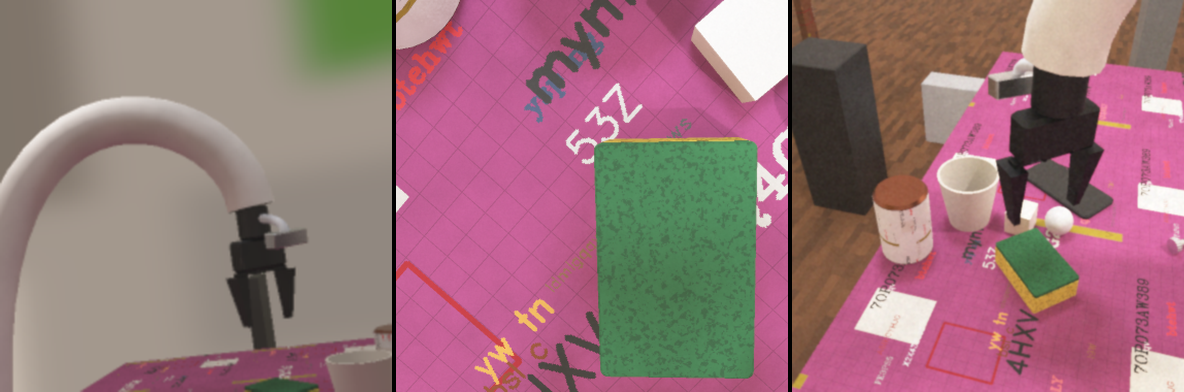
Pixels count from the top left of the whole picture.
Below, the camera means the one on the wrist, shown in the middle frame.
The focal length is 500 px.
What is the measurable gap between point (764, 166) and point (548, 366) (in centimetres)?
15.5

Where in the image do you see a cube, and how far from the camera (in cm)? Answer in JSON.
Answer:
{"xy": [759, 33], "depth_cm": 19.6}

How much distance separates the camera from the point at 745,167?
8.13 inches

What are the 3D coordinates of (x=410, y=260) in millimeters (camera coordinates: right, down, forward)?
(-95, 34, 277)

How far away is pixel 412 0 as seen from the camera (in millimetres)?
212

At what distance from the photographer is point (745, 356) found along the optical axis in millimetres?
219

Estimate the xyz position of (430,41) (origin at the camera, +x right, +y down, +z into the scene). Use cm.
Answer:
(-7.9, -7.6, 25.7)

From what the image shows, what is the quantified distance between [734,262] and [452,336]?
158 mm

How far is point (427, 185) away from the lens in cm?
26.9

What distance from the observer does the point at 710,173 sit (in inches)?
8.23

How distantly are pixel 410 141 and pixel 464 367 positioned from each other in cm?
12.4

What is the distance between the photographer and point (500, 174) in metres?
0.262

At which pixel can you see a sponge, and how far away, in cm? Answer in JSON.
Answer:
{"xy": [677, 256], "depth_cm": 21.7}

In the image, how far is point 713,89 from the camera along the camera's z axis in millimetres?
239

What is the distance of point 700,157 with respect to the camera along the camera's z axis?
209 millimetres
